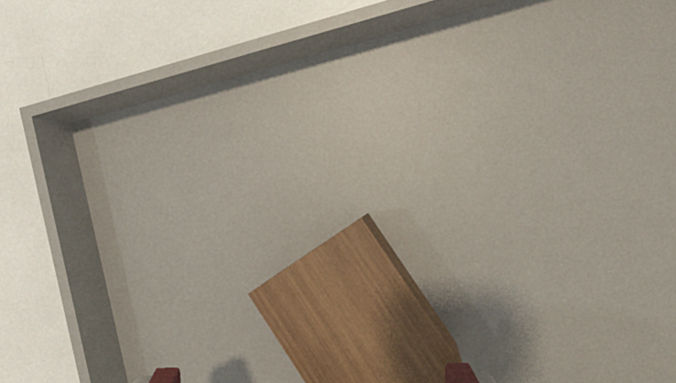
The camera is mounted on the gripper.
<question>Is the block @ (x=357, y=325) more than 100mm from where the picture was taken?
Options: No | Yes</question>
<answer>Yes</answer>
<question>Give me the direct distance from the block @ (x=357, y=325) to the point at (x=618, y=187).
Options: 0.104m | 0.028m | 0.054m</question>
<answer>0.104m</answer>
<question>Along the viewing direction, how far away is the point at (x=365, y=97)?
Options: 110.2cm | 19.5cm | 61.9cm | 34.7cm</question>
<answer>19.5cm</answer>
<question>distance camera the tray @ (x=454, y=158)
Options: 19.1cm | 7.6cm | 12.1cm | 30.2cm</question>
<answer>19.1cm</answer>
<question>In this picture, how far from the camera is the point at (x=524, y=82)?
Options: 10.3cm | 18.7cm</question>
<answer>18.7cm</answer>
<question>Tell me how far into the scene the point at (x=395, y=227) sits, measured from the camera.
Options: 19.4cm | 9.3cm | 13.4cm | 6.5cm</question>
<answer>19.4cm</answer>
